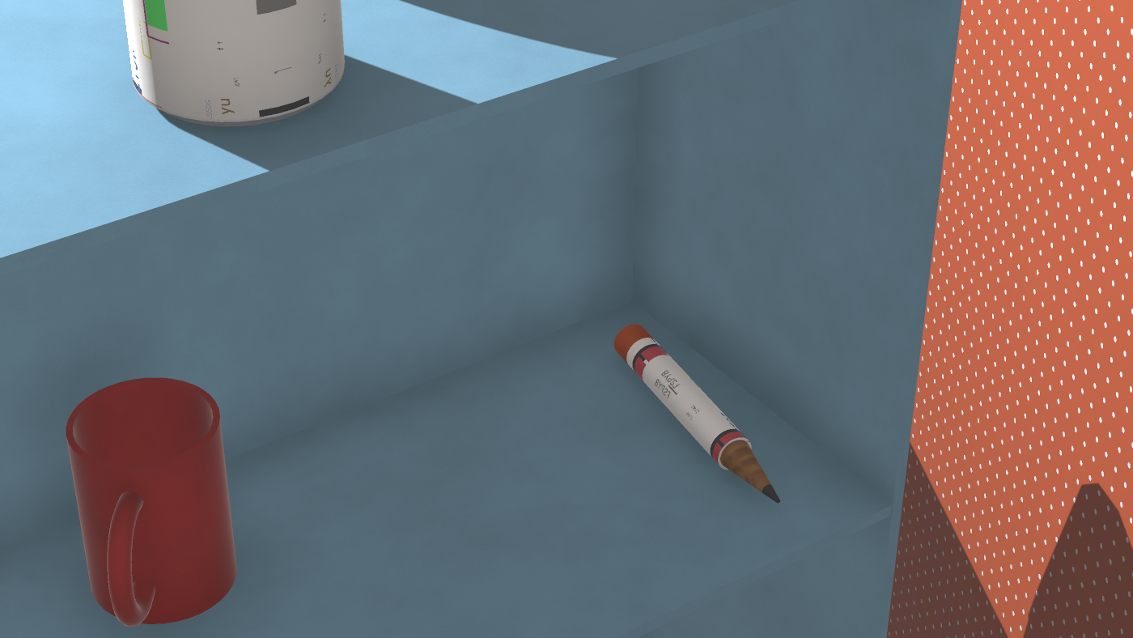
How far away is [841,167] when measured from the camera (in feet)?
3.142

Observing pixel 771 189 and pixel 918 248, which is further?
pixel 771 189

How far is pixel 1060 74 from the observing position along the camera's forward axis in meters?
1.500

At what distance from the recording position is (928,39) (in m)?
0.880

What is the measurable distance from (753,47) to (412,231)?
0.618ft

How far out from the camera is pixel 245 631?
0.937 metres

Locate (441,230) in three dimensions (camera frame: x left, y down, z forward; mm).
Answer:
(61, -43, 1047)

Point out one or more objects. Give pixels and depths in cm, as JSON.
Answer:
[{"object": "mug", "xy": [153, 504], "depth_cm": 90.3}]

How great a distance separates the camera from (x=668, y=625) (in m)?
1.236

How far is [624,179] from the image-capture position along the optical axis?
1.103 metres

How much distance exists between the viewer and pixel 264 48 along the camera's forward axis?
0.711m

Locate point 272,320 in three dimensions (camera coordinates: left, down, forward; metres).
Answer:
(0.139, 0.001, 1.012)

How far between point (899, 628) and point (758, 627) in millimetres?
905

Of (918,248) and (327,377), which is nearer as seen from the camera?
(918,248)

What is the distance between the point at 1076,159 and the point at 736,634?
49.6 cm

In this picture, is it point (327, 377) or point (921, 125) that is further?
point (327, 377)

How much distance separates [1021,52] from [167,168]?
99.1 centimetres

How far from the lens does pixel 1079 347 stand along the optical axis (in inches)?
59.53
